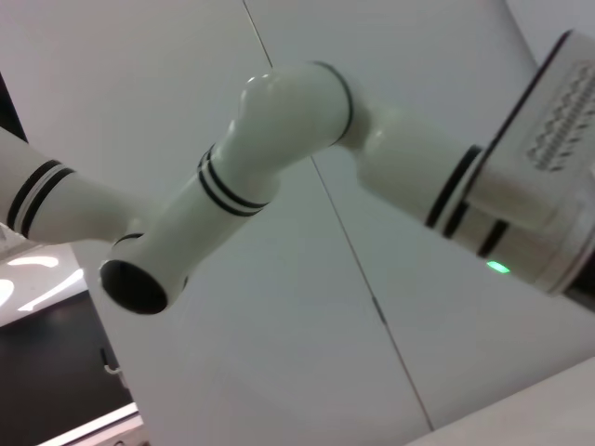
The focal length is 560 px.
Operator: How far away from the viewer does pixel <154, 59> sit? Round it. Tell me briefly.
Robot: Measured from the camera, pixel <154, 59> is 90 centimeters away.
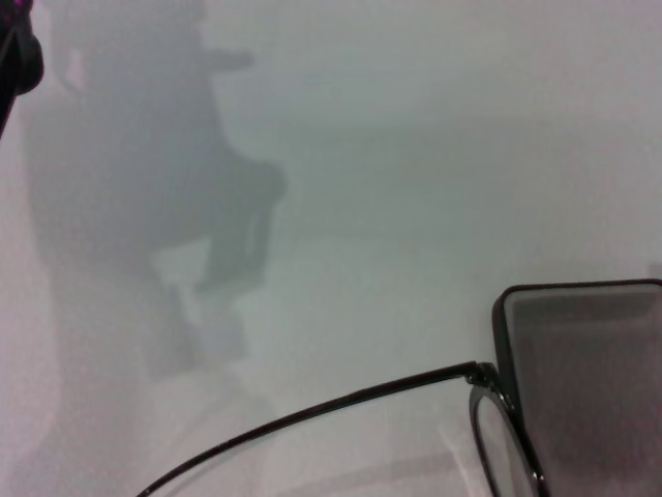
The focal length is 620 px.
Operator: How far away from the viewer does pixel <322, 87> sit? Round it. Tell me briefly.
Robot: Measured from the camera, pixel <322, 87> is 28 centimeters away.
